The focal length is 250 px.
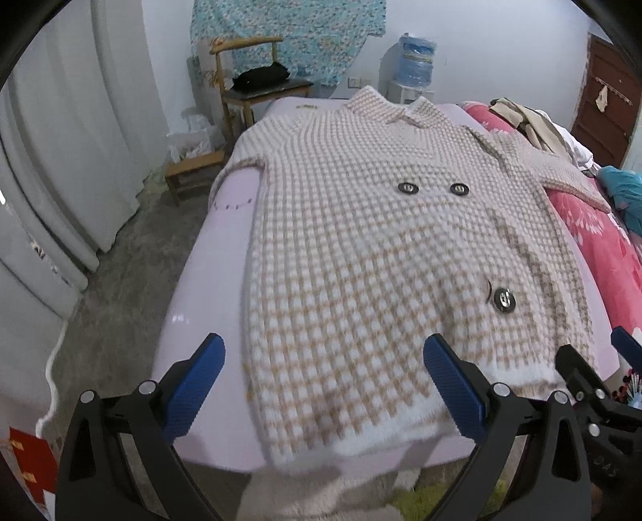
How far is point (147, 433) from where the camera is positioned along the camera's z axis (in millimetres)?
44

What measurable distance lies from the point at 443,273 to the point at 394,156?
244mm

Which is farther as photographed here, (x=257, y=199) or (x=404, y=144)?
(x=404, y=144)

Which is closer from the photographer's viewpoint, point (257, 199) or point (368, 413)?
point (368, 413)

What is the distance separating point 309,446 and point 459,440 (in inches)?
4.80

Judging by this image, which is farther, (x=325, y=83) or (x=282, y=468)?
(x=325, y=83)

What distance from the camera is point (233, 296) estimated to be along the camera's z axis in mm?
223

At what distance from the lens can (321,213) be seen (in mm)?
272

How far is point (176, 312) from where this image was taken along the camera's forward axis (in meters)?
0.22

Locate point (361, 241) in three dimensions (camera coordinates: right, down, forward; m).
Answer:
(0.039, -0.027, 0.235)

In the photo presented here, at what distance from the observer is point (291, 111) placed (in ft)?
1.64

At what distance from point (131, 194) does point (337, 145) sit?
125.0 cm

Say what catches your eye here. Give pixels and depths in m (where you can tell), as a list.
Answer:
- water jug [415, 60]
- beige-and-white checked knit coat [381, 249]: 0.218 m
- wooden chair [247, 43]
- lilac table [209, 281]: 0.235 m

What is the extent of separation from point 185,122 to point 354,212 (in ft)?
5.45

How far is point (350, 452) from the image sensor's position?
13.5cm

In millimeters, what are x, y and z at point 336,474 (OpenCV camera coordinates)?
(12, 156, 139)

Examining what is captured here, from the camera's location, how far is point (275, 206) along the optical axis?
0.887 feet

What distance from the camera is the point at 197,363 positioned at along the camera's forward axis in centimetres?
8.4
